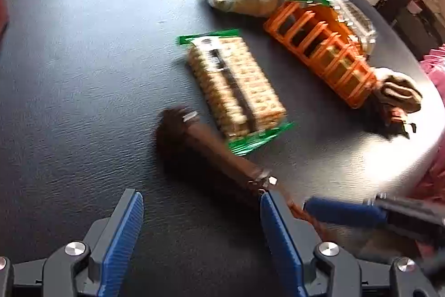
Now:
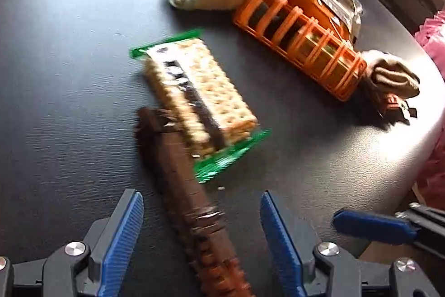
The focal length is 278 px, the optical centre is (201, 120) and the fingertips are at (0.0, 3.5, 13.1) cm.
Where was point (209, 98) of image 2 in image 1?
[246, 87]
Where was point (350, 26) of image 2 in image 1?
[365, 45]
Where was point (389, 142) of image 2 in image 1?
[391, 151]
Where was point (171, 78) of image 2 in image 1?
[214, 66]
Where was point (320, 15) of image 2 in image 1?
[340, 31]
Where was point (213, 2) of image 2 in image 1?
[248, 8]
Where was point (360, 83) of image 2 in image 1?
[370, 95]
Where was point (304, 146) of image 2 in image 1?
[320, 143]
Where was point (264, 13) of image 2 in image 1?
[293, 23]
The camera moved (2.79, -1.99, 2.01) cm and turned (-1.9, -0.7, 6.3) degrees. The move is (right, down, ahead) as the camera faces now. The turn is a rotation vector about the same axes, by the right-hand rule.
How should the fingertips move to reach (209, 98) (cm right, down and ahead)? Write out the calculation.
Match in image 1: (246, 87)
Lens distortion: small
With the camera's turn undone = (246, 87) rotated by (1.9, 0.7, -6.3) degrees = (245, 73)
Shift in x = 245 - 209 = 36 px
Pixels from centre = 245 - 201 = 44 px
Depth = (focal length * move right - pixels from centre * move ahead) / shift = (278 * 2.79 - 44 * 2.01) / 36 = (775.62 - 88.44) / 36 = 687.18 / 36 = 19.1 cm
Right of the camera = (x - centre x) * depth / focal length = (209 - 201) * 19.1 / 278 = 0.5 cm
Down from the camera = (y - centre y) * depth / focal length = (98 - 120) * 19.1 / 278 = -1.5 cm
From the fingertips = (right, down, depth) - fingertips = (0.5, -1.5, 19.1) - (0.0, 3.5, 13.1) = (0.5, -5.0, 6.0) cm
Would closing now pinch that exact spot? no
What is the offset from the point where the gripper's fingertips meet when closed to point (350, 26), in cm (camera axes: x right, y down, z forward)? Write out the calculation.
Match in image 1: (365, 45)
Lens distortion: too large to triangulate
Estimated depth ~ 26.1 cm
Right of the camera ~ 16.3 cm
Down from the camera ~ -10.3 cm
From the fingertips = (right, down, depth) - fingertips = (16.3, -10.3, 26.1) - (0.0, 3.5, 13.1) = (16.3, -13.8, 13.0) cm
Would closing now pinch that exact spot? no
